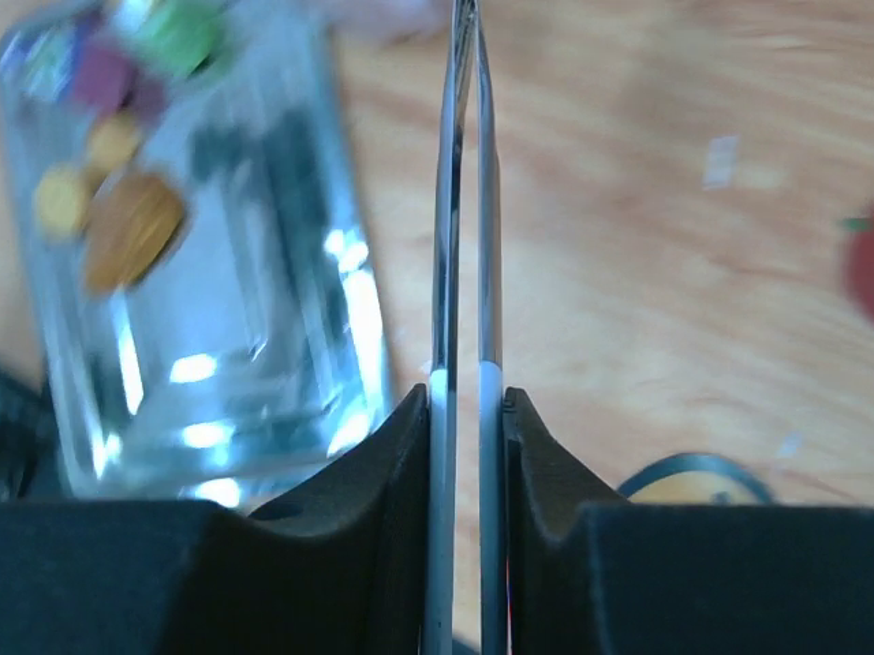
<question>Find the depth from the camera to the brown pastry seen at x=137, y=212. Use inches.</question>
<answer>~14.4 in</answer>
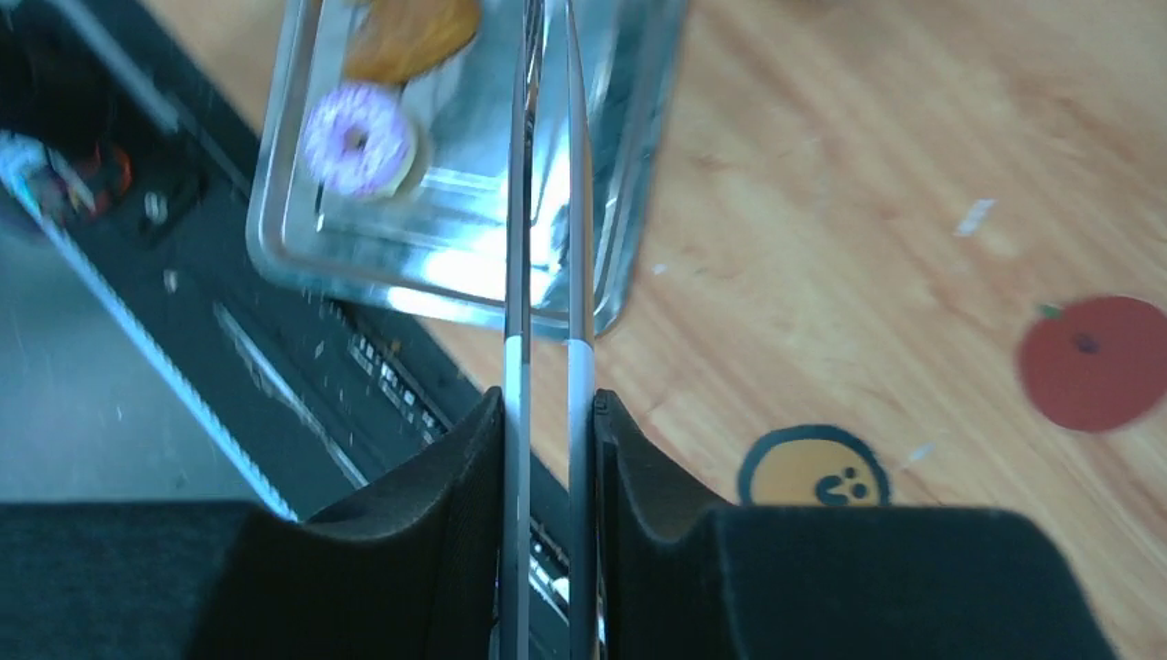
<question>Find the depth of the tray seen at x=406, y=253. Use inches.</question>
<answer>~15.5 in</answer>
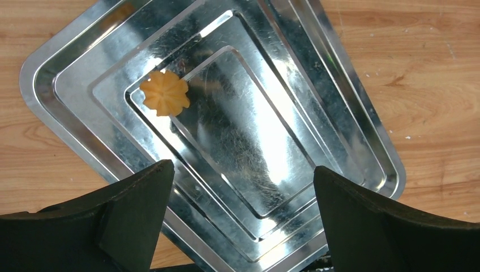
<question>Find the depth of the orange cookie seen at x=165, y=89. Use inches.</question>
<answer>~8.7 in</answer>
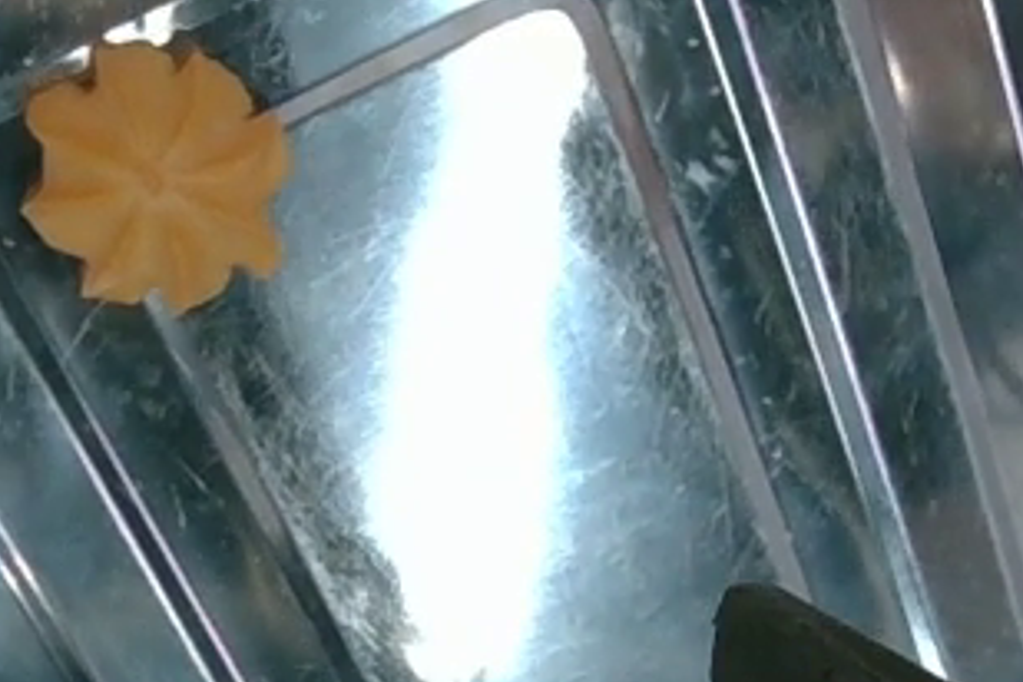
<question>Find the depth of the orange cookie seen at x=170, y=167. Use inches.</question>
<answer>~9.0 in</answer>
